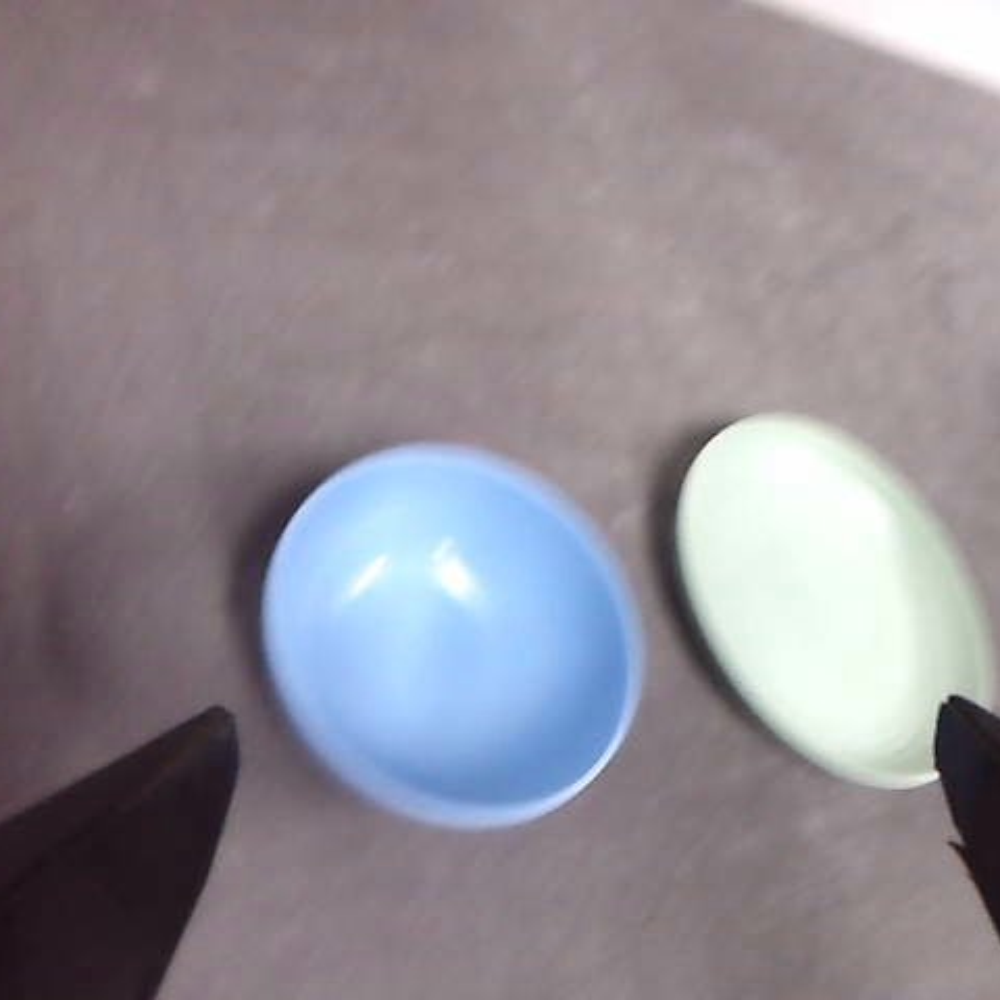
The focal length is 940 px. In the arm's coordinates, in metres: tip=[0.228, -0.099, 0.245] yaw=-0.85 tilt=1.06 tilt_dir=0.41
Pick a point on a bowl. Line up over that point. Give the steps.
Bowl: pixel (453, 632)
Spot straight below the gripper: (237, 988)
Gap right in the picture ~ 0.054 m
Gap up in the picture ~ 0.128 m
Picture right, in the arm's axes = (cos(yaw), sin(yaw)) = (cos(-0.85), sin(-0.85)) = (0.660, -0.751)
Picture up, in the arm's axes = (-sin(yaw), cos(yaw)) = (0.751, 0.660)
Move = gap right * picture right + gap up * picture up = 0.054 * (0.660, -0.751) + 0.128 * (0.751, 0.660) = (0.132, 0.044) m
Goal = tip + move = (0.228, -0.099) + (0.132, 0.044) = (0.360, -0.055) m
Length of the move = sqrt(0.132**2 + 0.044**2) = 0.139 m
Lined up to begin with (within 0.02 m)? 0.139 >= 0.02, so no
